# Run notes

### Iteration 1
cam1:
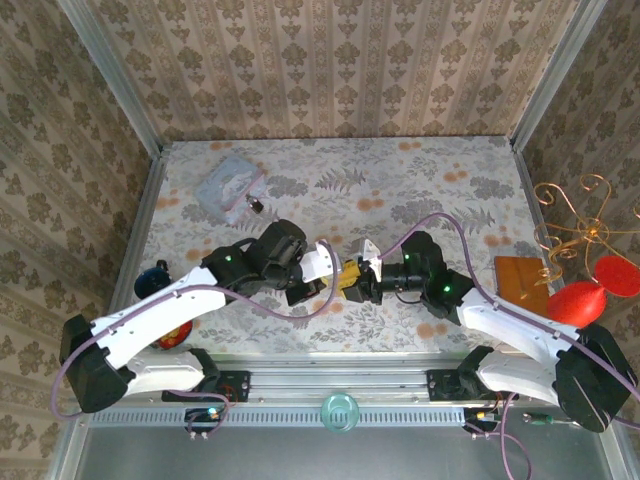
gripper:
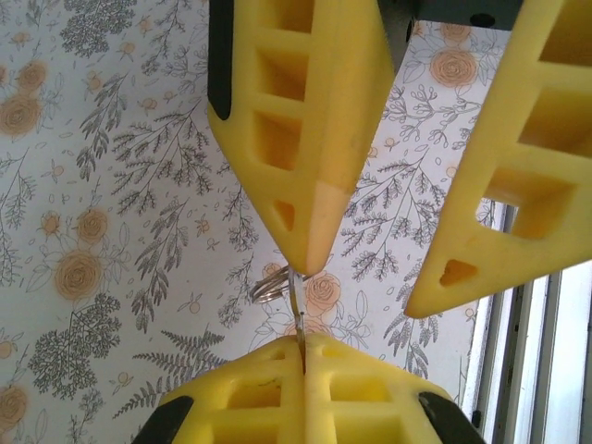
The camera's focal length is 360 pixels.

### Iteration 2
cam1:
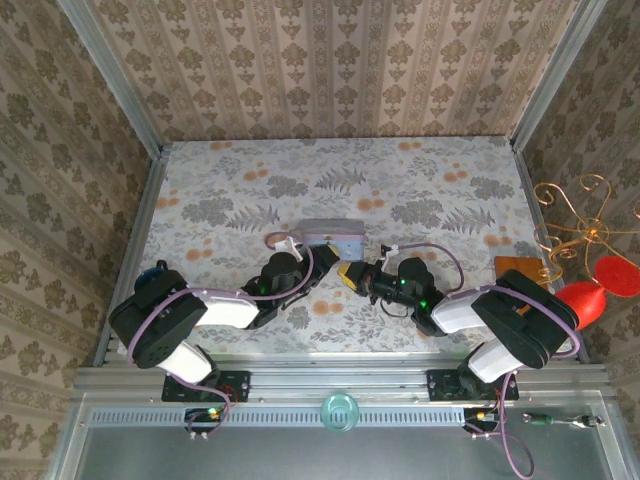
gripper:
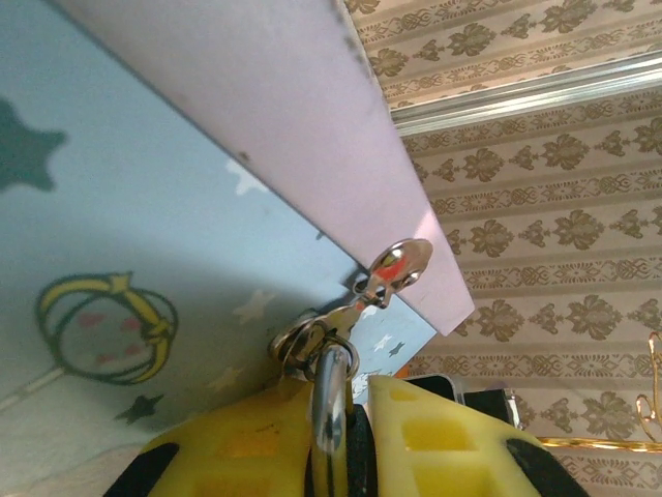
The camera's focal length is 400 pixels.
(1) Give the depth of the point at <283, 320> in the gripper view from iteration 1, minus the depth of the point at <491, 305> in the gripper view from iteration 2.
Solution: -391 mm
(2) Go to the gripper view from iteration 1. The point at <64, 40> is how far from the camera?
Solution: 354 mm
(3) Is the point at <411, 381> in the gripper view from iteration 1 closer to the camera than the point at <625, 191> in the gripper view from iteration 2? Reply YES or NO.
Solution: YES
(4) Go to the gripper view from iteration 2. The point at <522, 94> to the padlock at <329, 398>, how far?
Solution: 793 mm
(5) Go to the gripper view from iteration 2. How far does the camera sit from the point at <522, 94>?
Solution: 719 mm
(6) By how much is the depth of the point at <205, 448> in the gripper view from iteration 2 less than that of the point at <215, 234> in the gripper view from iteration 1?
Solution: 227 mm
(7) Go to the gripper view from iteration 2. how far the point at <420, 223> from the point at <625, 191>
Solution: 715 mm
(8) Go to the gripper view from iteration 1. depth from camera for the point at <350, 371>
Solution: 72 mm
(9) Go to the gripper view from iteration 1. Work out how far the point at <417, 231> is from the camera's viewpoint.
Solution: 275 mm
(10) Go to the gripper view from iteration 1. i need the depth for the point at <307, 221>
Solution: 71 mm
